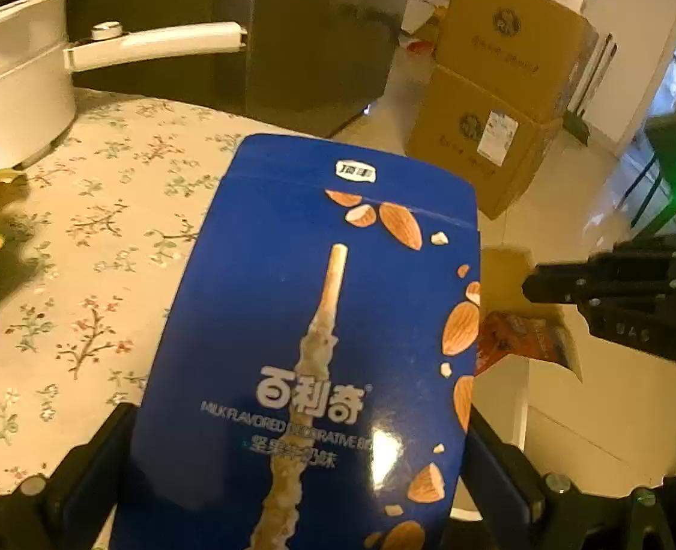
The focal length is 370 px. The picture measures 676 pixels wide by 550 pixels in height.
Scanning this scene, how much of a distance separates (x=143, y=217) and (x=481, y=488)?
28.0 cm

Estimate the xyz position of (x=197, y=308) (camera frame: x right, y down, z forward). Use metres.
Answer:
(-0.038, 0.009, 0.095)

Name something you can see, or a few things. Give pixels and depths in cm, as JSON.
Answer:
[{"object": "blue snack box", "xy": [304, 381], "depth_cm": 8.9}, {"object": "table", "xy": [79, 261], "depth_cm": 21.8}]

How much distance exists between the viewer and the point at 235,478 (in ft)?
0.251

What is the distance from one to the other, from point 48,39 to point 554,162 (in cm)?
173.6

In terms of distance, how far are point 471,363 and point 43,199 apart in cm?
35.2

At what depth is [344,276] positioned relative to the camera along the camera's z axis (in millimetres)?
103

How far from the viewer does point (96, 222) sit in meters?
0.245

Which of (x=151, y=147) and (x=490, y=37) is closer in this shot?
(x=151, y=147)

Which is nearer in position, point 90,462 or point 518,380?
point 90,462

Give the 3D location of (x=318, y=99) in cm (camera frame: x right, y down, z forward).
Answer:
(-3.4, -38.8, 75.1)

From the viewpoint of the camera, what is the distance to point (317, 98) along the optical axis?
751mm

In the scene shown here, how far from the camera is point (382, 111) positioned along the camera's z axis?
48.07 inches

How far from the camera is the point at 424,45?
2005 mm

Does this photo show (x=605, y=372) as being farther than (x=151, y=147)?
Yes

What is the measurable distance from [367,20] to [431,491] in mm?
969

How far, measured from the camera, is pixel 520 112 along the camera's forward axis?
73.7 centimetres

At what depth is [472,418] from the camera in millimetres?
94
